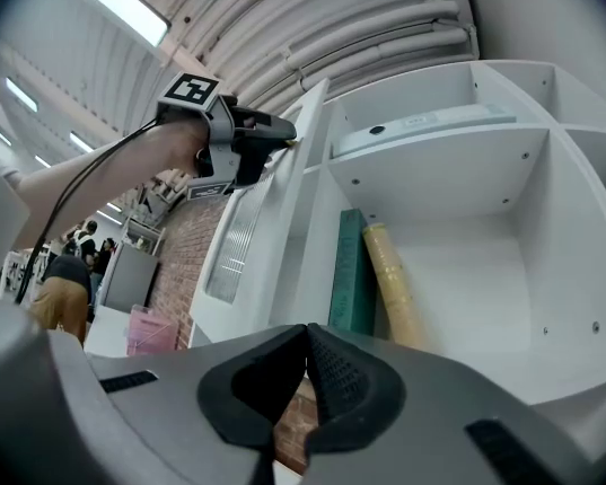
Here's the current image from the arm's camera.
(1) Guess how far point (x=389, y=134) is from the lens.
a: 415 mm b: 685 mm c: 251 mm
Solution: c
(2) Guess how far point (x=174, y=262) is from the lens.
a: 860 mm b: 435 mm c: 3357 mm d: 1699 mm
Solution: d
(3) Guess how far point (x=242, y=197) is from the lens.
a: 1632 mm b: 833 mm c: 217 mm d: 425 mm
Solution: d
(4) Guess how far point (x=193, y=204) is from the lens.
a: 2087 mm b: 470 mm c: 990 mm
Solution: a
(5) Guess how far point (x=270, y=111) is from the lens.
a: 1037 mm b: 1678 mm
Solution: a
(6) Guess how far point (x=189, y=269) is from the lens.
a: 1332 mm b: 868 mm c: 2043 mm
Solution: a
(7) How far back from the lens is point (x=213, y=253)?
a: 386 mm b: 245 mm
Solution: a
